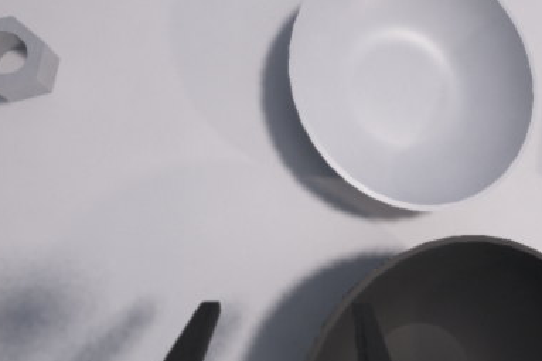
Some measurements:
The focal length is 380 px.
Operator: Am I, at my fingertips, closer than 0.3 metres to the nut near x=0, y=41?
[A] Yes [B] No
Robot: A
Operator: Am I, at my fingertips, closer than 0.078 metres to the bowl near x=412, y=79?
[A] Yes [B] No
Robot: B
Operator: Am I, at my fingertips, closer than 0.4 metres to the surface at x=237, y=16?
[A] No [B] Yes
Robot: B
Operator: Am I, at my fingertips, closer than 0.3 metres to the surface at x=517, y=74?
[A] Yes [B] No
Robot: A
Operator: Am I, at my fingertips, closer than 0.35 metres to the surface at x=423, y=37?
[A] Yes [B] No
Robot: A
